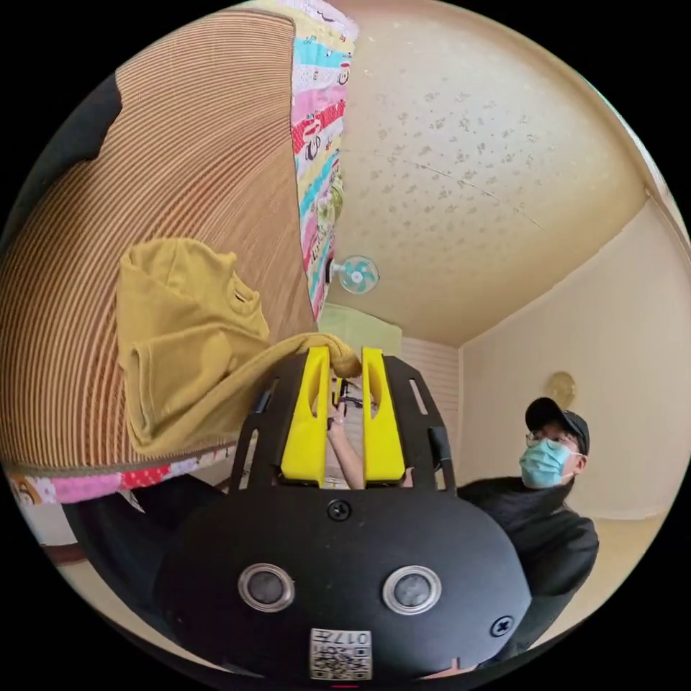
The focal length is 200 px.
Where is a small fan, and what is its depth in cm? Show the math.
Position in the image: (356, 274)
Endpoints: (349, 257), (355, 293)
Size in the image = √((355 - 349)² + (293 - 257)²) = 36 px
Actual size ≈ 35.7 cm
Depth = focal length · actual size / size in the image = 200 · 35.7 / 36 = 198.3 cm
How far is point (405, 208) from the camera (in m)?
1.399
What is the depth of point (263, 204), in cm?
46.6
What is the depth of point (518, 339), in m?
2.259
